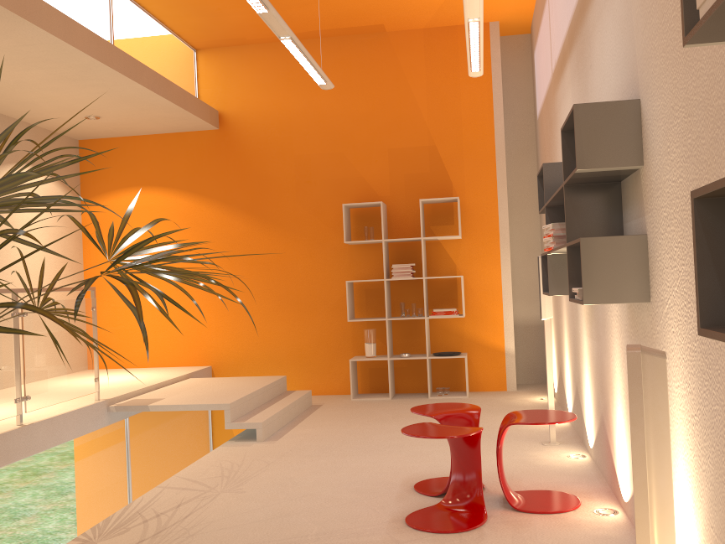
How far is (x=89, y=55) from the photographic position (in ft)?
18.1

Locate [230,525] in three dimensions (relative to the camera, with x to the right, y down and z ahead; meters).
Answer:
(-0.66, 1.27, 3.72)

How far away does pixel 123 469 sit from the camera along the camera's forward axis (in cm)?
623

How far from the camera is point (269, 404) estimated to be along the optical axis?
658cm

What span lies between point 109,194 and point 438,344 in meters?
4.05

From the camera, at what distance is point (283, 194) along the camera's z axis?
808cm

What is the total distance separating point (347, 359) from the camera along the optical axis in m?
7.96

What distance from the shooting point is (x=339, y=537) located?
3470 mm

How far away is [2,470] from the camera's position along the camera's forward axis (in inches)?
185

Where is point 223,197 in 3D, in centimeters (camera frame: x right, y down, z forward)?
(-153, -82, 819)

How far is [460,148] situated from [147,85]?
3197 millimetres

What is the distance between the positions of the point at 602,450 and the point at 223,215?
5155 millimetres

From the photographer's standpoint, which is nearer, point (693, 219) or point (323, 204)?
point (693, 219)

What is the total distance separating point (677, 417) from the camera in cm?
252

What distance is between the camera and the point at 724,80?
1.89 metres

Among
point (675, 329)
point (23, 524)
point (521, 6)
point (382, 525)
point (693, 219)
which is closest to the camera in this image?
point (693, 219)

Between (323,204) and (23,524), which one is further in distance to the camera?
(323,204)

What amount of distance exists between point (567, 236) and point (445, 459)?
2.09m

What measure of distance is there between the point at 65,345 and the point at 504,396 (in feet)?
13.5

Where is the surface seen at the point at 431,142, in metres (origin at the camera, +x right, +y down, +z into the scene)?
(0.73, -1.36, 7.83)

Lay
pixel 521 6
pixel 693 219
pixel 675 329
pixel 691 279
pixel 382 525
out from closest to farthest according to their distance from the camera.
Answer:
pixel 693 219
pixel 691 279
pixel 675 329
pixel 382 525
pixel 521 6

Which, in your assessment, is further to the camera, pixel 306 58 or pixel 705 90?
pixel 306 58

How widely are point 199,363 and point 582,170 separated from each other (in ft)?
20.0
